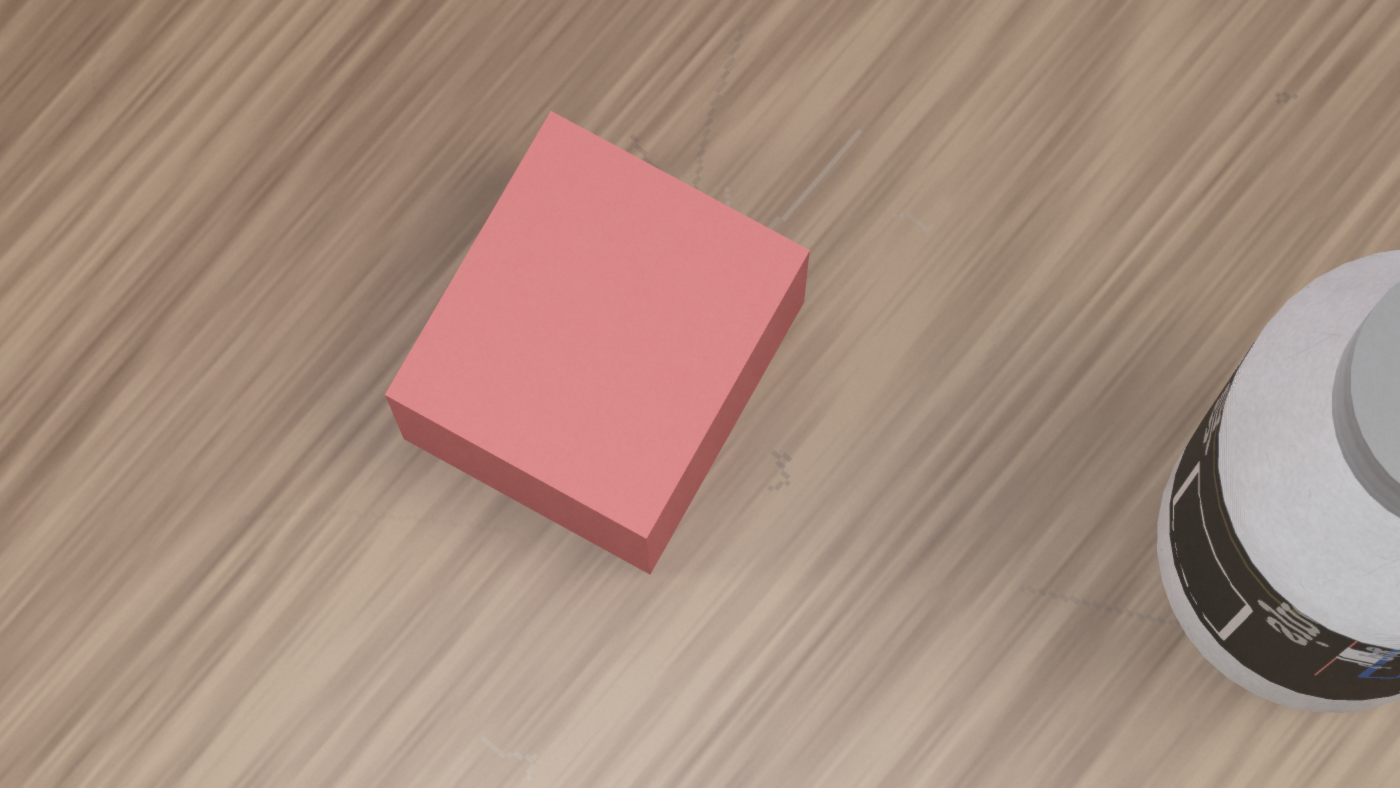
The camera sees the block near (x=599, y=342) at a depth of 50.1 cm.
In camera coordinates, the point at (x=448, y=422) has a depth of 49.9 cm.
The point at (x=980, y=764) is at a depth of 52.1 cm.
